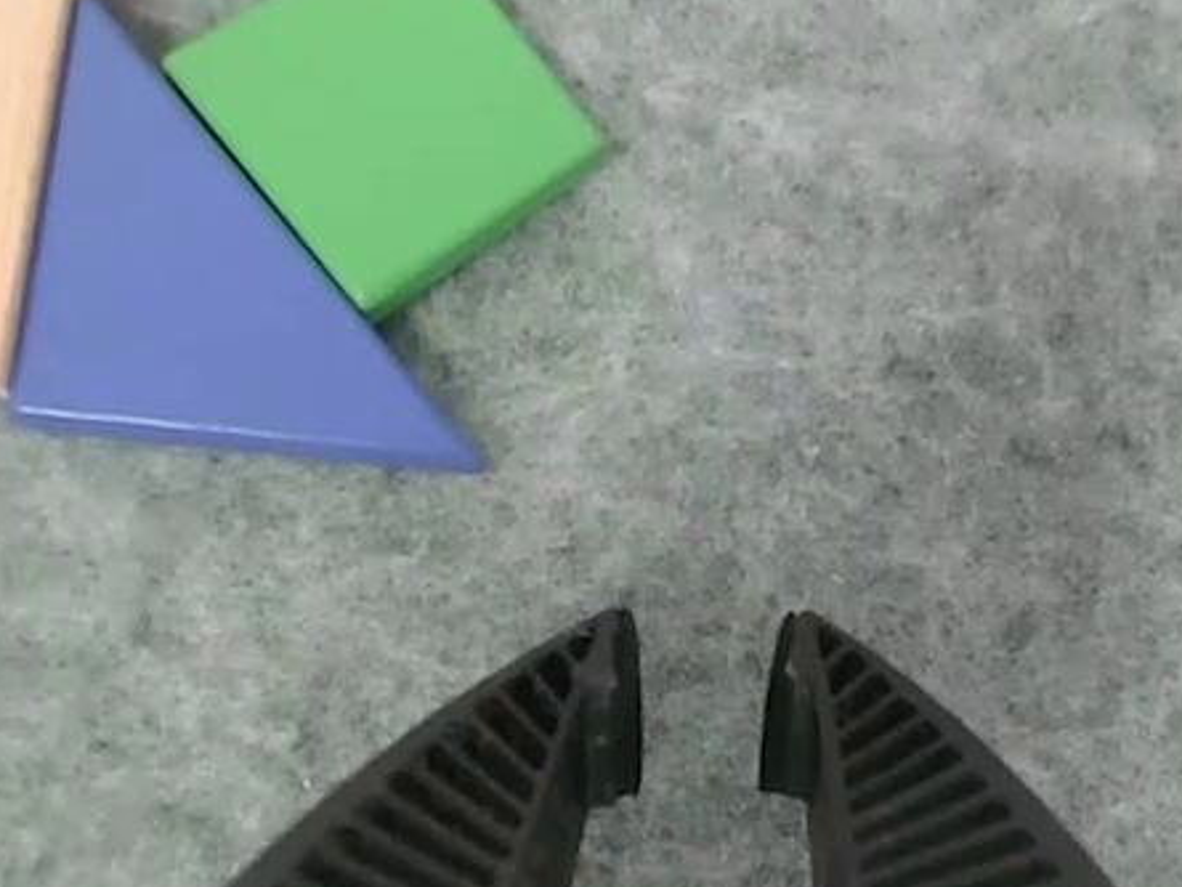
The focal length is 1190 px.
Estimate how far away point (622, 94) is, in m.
0.153
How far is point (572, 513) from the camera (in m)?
0.146
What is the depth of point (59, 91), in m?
0.131
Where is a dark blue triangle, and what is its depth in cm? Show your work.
Location: (189, 288)
Edges: (50, 428), (288, 227)
Apparent size = √((288 - 50)² + (428 - 227)²) = 312 px
True size ≈ 3.2 cm
Depth = focal length × true size / apparent size = 1190 × 3.2 / 312 = 12.2 cm
